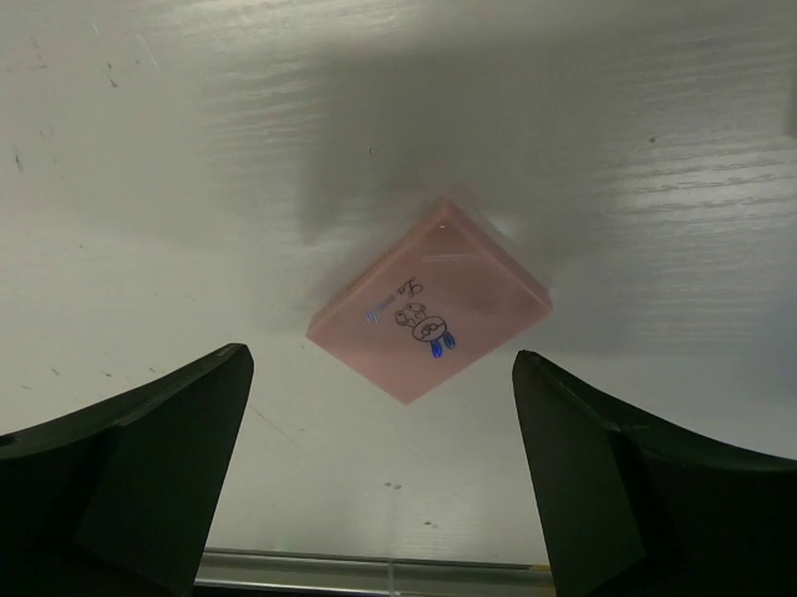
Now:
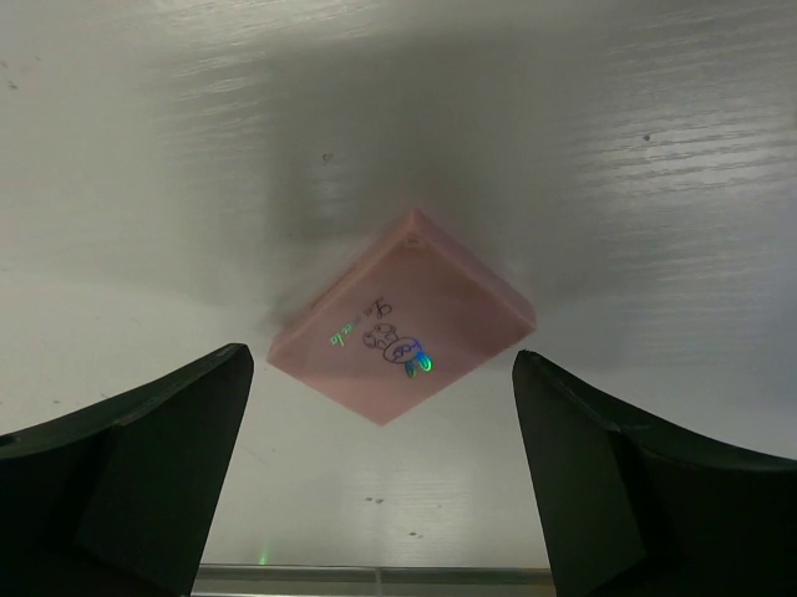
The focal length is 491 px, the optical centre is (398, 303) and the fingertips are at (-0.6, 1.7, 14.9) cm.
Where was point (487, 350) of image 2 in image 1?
[506, 331]
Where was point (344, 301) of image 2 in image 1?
[381, 280]
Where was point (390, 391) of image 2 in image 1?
[416, 369]
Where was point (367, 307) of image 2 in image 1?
[401, 286]
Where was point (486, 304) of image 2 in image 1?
[506, 286]
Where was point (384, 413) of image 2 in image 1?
[409, 391]
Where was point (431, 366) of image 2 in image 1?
[455, 345]
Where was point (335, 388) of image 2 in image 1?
[366, 365]
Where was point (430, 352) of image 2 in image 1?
[454, 331]
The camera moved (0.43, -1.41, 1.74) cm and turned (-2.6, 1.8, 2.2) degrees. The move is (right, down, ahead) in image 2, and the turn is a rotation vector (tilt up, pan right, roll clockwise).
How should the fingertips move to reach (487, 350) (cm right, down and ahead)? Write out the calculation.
Same point in image 1: (506, 331)
Lens distortion: small
Without the rotation = (506, 331) rotated by (2.6, -1.8, -2.2) degrees = (490, 305)
Parallax in y = 305 − 350 = -45 px
Pixels from centre = 305 − 303 = 2 px
Depth = (focal length × move down − pixels from centre × move ahead) / parallax = (491 × (-1.41) − 2 × 1.74) / (-45) = (-692.31 − 3.48) / (-45) = -695.79 / (-45) = 15.5 cm
Right of the camera = (x − centre x) × depth / focal length = (487 − 398) × 15.5 / 491 = 2.8 cm
Down from the camera = (y − centre y) × depth / focal length = (350 − 303) × 15.5 / 491 = 1.5 cm
From the fingertips = (right, down, depth) − fingertips = (2.8, 1.5, 15.5) − (-0.6, 1.7, 14.9) = (3.4, -0.2, 0.6) cm
Between the fingers? maybe
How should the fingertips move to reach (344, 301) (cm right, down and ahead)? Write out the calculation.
Same point in image 1: (381, 280)
Lens distortion: small
Without the rotation = (381, 280) rotated by (2.6, -1.8, -2.2) degrees = (364, 259)
Parallax in y = 259 − 301 = -42 px
Pixels from centre = 259 − 303 = -44 px
Depth = (focal length × move down − pixels from centre × move ahead) / parallax = (491 × (-1.41) − (-44) × 1.74) / (-42) = (-692.31 − (-76.56)) / (-42) = -615.75 / (-42) = 14.7 cm
Right of the camera = (x − centre x) × depth / focal length = (344 − 398) × 14.7 / 491 = -1.6 cm
Down from the camera = (y − centre y) × depth / focal length = (301 − 303) × 14.7 / 491 = -0.1 cm
From the fingertips = (right, down, depth) − fingertips = (-1.6, -0.1, 14.7) − (-0.6, 1.7, 14.9) = (-1.0, -1.8, -0.2) cm
Between the fingers? maybe
